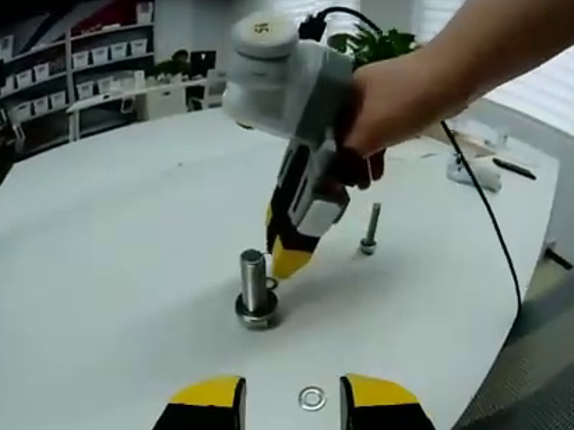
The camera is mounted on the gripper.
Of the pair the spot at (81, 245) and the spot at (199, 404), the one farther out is the spot at (81, 245).
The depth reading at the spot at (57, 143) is 160.5 inches.
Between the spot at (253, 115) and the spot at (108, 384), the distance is 8.9 inches.
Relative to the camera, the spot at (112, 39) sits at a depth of 166.2 inches.
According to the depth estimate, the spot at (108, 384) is 6.8 inches from the camera.
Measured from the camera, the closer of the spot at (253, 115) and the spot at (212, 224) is the spot at (253, 115).
